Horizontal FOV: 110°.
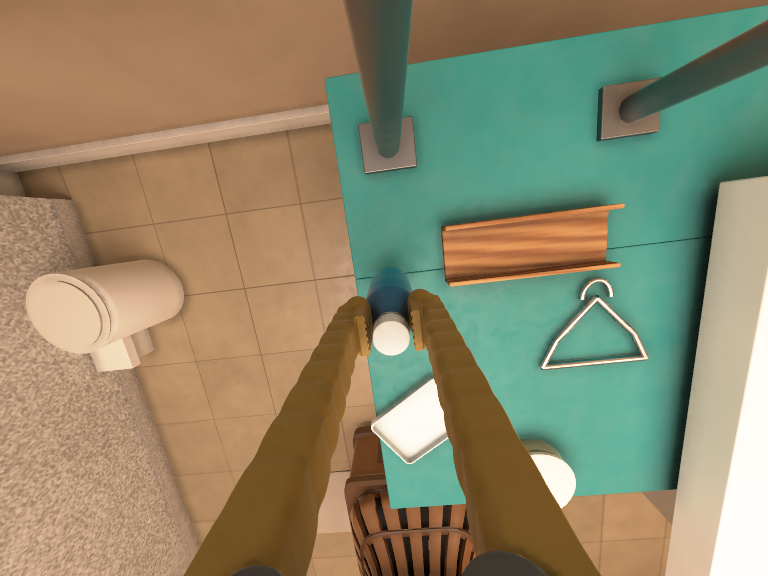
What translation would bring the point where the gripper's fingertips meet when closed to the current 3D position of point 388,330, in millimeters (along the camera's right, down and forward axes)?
(-2, 5, -38)

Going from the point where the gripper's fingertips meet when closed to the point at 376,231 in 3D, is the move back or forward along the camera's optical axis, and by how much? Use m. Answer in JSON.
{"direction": "forward", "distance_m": 0.150}

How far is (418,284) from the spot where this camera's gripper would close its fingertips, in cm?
17.4

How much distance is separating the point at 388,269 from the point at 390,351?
0.498ft

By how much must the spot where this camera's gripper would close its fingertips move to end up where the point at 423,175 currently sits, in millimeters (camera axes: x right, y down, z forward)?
(47, -176, 131)

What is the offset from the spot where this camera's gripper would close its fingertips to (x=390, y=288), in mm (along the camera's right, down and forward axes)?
(0, -25, 10)

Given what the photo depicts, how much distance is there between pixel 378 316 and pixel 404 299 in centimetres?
2.9

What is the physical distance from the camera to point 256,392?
4.330 feet

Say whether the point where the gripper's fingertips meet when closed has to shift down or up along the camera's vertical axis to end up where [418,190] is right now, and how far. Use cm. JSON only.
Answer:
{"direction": "up", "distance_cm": 15.7}

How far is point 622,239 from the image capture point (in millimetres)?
374

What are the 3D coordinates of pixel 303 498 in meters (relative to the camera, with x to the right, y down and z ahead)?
(-0.022, 0.059, 0.076)

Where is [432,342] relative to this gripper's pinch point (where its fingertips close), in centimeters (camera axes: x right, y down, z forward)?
(2.1, 0.4, -8.4)

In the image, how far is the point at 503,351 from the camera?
0.417 meters

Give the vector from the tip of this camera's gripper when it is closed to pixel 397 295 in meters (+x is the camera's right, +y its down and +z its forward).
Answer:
(0.006, -0.019, 0.004)

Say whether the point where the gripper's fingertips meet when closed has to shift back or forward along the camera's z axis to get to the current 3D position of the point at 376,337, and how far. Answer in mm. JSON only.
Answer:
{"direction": "back", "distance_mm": 36}

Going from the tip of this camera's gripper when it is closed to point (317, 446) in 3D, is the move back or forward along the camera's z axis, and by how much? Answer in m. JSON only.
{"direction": "back", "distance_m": 0.141}

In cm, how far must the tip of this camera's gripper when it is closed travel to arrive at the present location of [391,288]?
2.7

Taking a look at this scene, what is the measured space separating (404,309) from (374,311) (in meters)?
0.026

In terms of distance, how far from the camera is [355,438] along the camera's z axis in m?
1.253

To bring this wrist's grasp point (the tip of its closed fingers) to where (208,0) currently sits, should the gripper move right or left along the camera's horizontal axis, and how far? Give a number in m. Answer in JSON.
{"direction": "left", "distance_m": 0.319}
